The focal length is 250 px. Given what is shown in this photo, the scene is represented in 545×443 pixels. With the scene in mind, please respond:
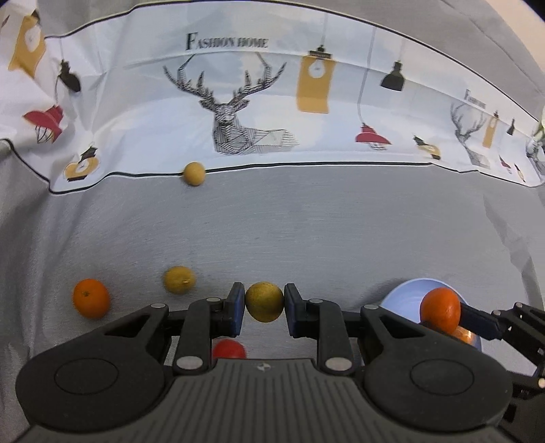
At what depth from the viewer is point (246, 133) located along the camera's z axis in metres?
0.36

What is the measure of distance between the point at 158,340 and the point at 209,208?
22.1cm

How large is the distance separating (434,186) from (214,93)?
1.351ft

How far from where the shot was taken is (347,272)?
0.903 ft

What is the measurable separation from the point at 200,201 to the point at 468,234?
0.44 m

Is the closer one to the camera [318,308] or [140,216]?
[318,308]

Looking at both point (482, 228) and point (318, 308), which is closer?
point (318, 308)

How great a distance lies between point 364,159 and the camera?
0.38 meters

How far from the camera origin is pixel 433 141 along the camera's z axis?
45.4 cm

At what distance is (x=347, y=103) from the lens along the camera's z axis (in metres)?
0.42

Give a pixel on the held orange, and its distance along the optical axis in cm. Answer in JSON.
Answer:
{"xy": [440, 308], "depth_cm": 13.8}

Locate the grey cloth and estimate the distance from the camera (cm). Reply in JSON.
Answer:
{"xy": [307, 222], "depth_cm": 29.9}

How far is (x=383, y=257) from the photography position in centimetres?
29.2

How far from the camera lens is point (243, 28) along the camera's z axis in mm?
290

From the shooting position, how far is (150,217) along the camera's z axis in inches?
10.41

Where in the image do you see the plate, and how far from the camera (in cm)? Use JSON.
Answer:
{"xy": [404, 296], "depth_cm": 25.1}

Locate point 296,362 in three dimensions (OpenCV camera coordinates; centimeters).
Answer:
(0.8, 3.6, 6.1)

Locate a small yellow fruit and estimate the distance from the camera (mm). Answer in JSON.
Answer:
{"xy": [264, 301], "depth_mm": 135}

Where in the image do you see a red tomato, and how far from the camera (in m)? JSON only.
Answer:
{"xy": [229, 349], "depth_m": 0.194}

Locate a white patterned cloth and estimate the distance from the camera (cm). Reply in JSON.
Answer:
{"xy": [238, 102], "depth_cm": 37.7}

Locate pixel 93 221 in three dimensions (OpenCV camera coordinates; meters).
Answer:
(-0.200, -0.008, 0.244)

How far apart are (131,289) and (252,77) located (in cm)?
35.4

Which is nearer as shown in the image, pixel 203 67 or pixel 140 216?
pixel 140 216
